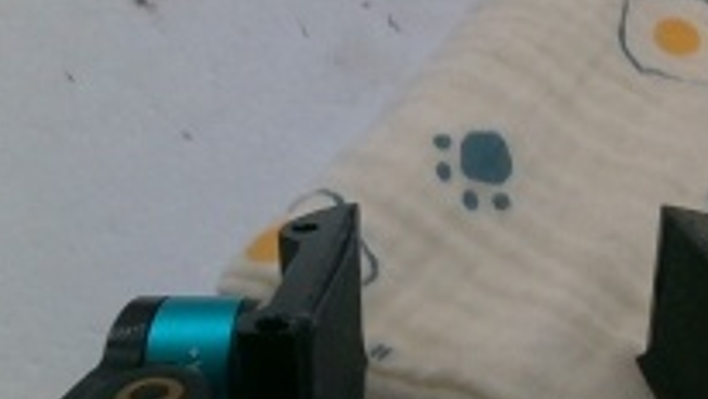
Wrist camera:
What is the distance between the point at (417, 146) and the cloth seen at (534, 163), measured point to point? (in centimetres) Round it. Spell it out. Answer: Two centimetres.
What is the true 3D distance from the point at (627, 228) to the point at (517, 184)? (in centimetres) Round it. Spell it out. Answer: Two centimetres.
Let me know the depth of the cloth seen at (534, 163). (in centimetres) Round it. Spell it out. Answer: Twelve centimetres.
